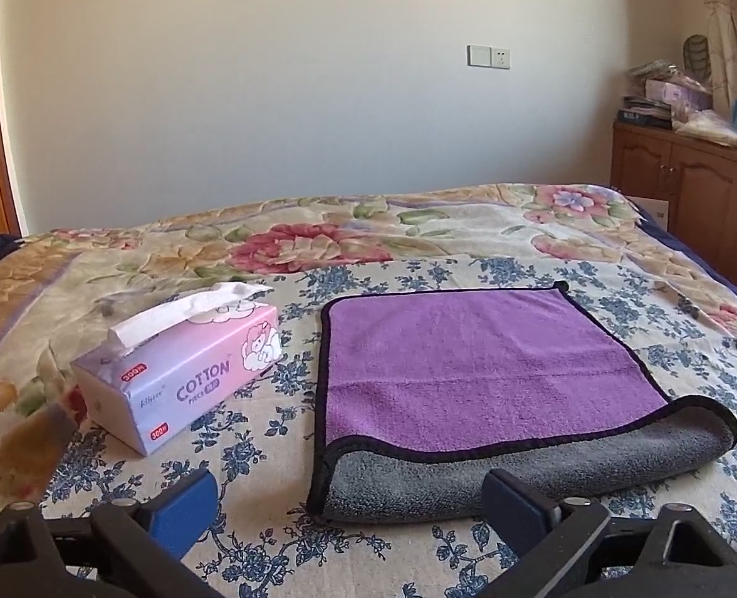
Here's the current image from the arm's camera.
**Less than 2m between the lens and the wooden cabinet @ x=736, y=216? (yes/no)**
yes

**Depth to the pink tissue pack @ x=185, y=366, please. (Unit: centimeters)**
It's roughly 30.7cm from the lens.

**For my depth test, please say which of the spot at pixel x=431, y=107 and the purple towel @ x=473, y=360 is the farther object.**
It's the spot at pixel x=431, y=107.

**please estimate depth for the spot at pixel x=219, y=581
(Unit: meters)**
0.198m.

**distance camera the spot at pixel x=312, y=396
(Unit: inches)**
Close to 14.0in.

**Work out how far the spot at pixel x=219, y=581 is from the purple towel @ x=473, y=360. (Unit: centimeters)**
Approximately 27.0cm.

